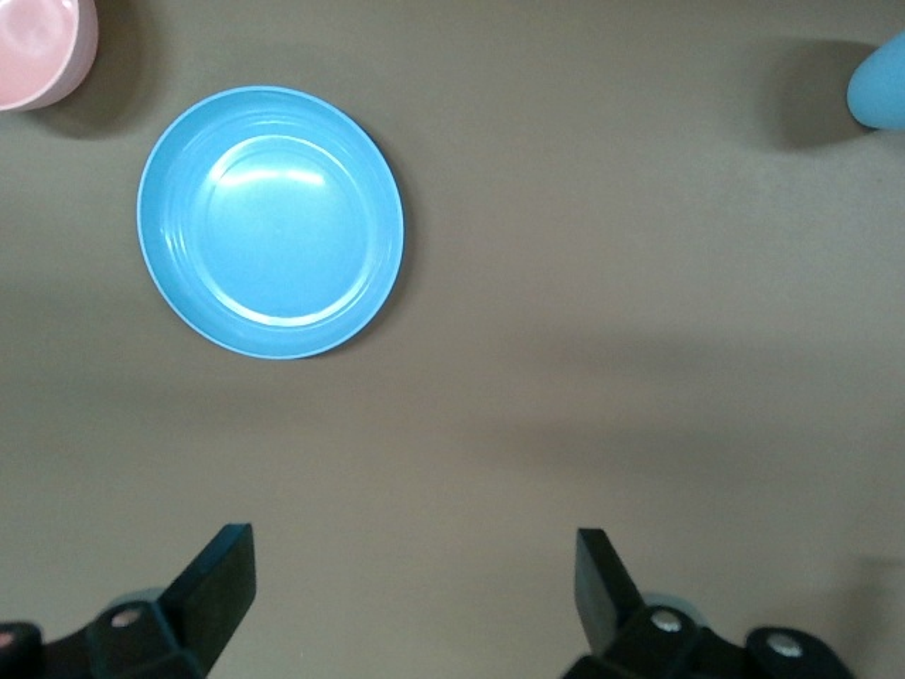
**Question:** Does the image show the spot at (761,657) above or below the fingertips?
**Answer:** In the image, the spot at (761,657) is below the fingertips.

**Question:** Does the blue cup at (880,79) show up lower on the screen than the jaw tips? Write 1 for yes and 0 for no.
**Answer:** 0.

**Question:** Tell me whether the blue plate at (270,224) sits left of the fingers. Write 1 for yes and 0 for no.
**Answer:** 1

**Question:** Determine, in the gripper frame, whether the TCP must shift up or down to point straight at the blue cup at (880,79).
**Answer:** Go up.

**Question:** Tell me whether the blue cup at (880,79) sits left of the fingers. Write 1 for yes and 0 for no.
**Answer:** 0

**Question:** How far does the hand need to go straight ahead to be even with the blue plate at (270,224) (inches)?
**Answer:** Something like 10.9 in.

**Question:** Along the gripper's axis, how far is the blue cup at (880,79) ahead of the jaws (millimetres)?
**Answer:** Close to 226 mm.

